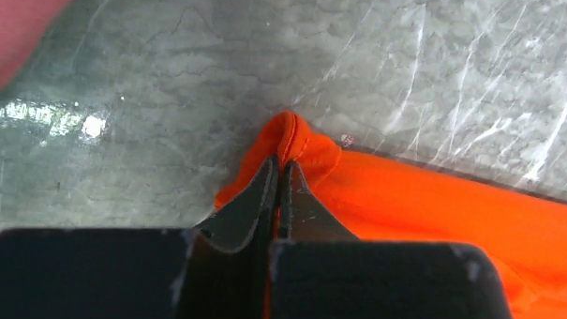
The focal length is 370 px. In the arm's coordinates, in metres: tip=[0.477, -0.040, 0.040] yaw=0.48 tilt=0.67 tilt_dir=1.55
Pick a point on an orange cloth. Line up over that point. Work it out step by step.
Orange cloth: at (542, 244)
Where the gripper would land: (270, 150)
Offset right in the image ≈ 0.198 m
Offset up in the image ≈ -0.096 m
Image right, in the arm's axes = (cos(yaw), sin(yaw)) = (cos(0.48), sin(0.48)) = (0.887, 0.462)
Image up, in the arm's axes = (-sin(yaw), cos(yaw)) = (-0.462, 0.887)
Move = offset right * image right + offset up * image up = 0.198 * (0.887, 0.462) + (-0.096) * (-0.462, 0.887) = (0.220, 0.006) m
Target = tip + move = (0.477, -0.040) + (0.220, 0.006) = (0.697, -0.034) m
Length of the move = sqrt(0.220^2 + 0.006^2) = 0.220 m
Lined up before the move (within 0.02 m)? 0.220 >= 0.02, so no
